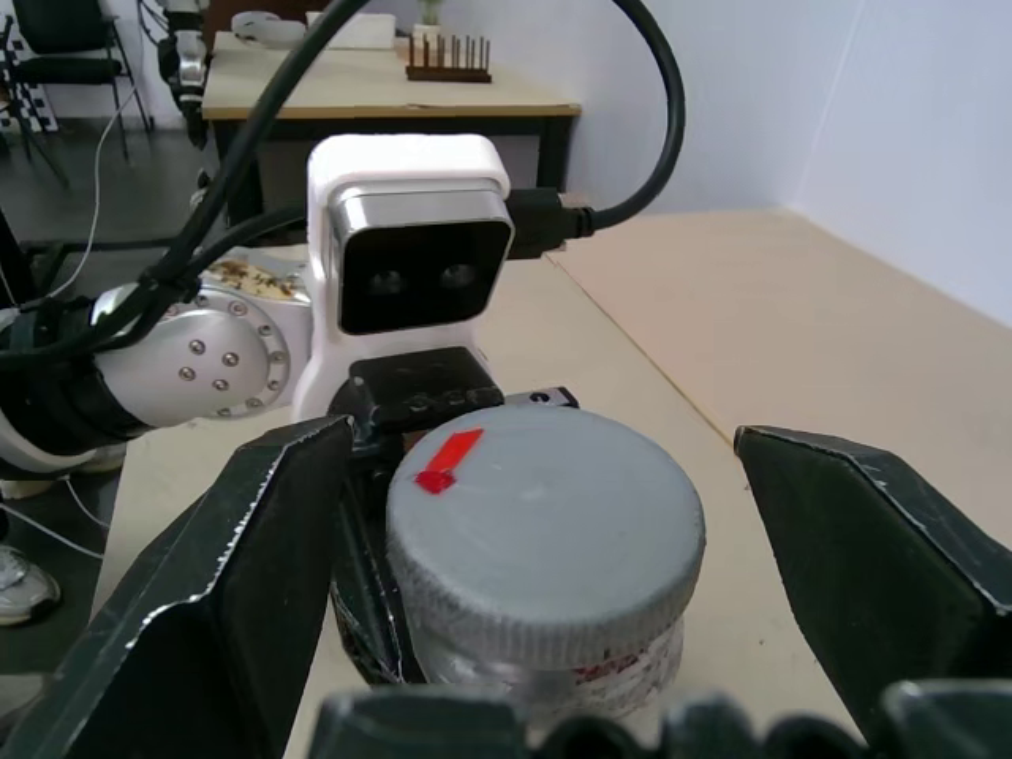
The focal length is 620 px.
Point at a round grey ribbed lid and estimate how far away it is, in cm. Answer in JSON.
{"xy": [557, 560], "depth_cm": 8.5}
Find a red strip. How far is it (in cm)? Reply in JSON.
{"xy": [437, 478], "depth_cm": 9.8}
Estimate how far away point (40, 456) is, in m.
0.240
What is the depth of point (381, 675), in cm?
11.5
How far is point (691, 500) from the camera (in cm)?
9.8
